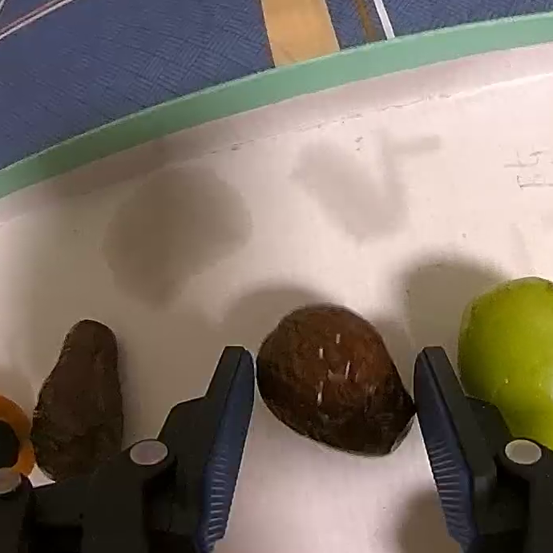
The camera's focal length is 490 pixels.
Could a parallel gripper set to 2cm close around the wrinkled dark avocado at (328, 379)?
nope
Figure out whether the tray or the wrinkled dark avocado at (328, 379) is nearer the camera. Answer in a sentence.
Comparing the wrinkled dark avocado at (328, 379) with the tray, the nearer to the camera is the wrinkled dark avocado.
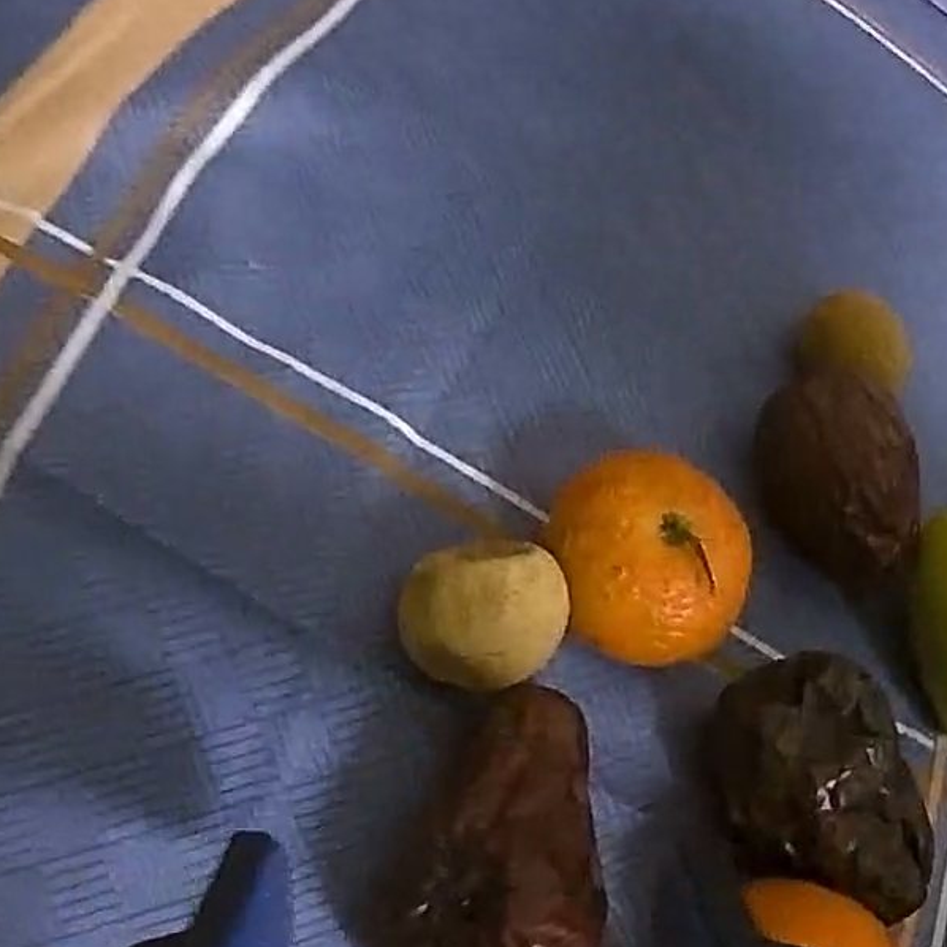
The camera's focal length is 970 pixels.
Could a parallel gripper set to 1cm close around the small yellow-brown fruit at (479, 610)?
nope
